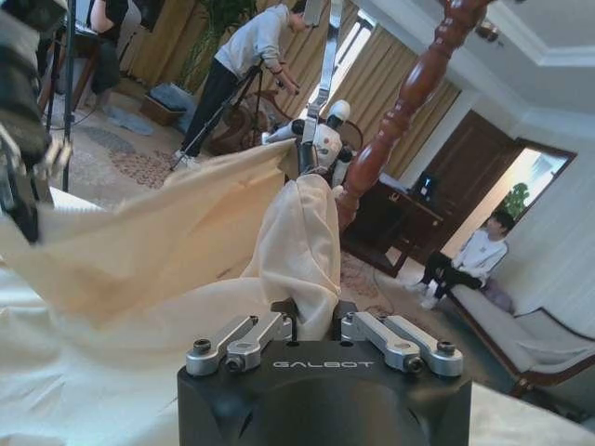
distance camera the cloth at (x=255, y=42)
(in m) 2.80 m
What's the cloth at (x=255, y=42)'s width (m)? 0.38 m
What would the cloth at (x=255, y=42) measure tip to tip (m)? 0.58 m
